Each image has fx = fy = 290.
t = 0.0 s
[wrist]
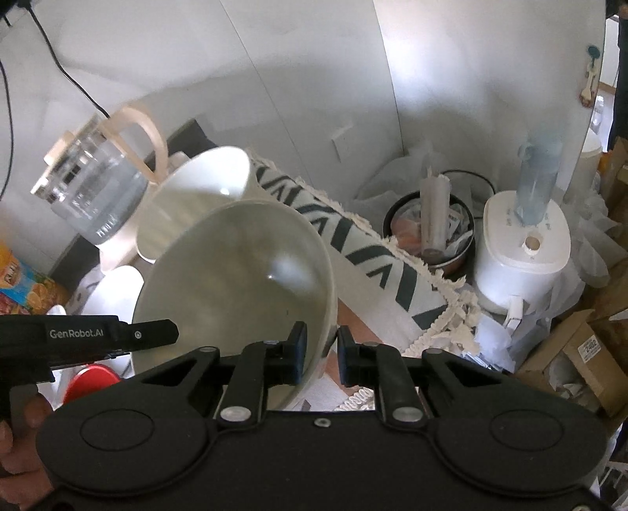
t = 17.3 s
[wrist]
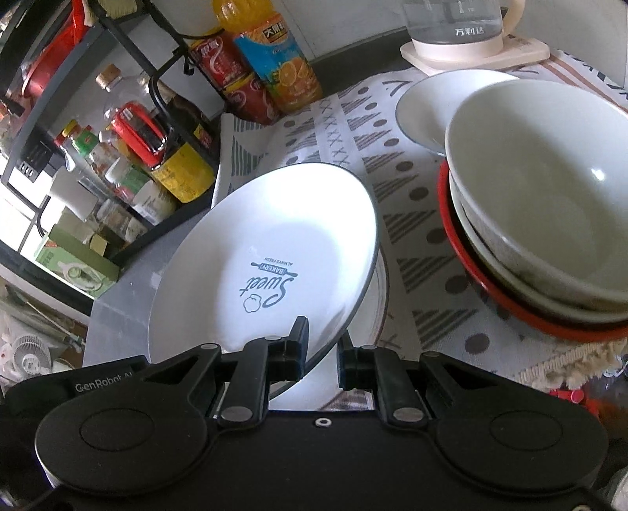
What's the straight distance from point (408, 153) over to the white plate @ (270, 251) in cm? 17.5 centimetres
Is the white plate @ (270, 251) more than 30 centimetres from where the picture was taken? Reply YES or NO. NO
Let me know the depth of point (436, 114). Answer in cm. 28.1 centimetres
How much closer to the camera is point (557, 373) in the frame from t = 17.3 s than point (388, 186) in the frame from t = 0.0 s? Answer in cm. 70.0 centimetres
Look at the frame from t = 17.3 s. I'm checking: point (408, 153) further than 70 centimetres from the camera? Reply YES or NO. NO
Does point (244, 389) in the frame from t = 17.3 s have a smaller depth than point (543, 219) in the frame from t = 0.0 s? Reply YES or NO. YES
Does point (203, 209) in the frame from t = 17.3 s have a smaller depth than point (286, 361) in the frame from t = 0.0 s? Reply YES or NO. NO
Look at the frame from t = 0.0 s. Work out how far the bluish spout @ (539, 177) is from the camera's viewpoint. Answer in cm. 36.0 centimetres
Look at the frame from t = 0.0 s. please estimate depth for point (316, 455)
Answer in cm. 4.5 centimetres
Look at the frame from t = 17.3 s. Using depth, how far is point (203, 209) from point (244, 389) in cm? 37.8 centimetres
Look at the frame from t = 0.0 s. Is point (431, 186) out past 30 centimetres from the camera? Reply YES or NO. YES
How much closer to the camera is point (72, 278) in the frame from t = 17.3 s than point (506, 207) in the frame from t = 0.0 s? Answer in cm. 11.0 centimetres
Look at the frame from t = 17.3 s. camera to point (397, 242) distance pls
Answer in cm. 23.3 centimetres
